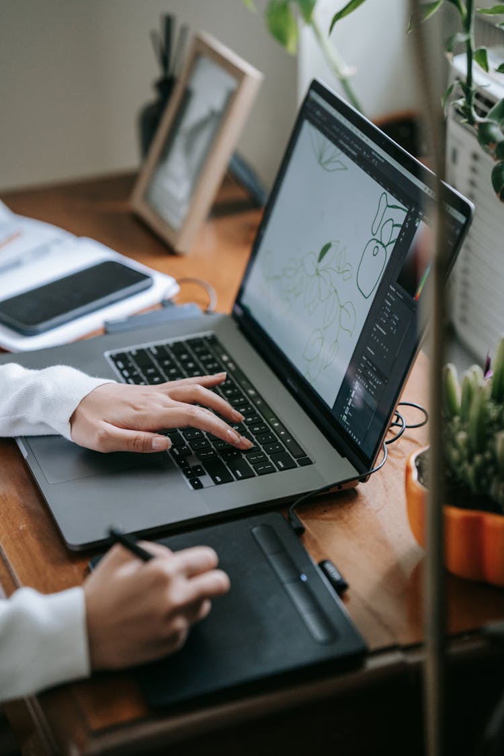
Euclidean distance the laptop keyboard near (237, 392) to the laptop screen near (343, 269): 0.153 metres
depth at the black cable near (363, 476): 1.103 metres
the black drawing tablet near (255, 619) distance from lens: 0.969 metres
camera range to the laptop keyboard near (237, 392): 1.227 metres
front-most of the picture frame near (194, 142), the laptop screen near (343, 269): The laptop screen
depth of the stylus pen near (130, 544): 0.979 metres
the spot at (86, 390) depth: 1.178 metres
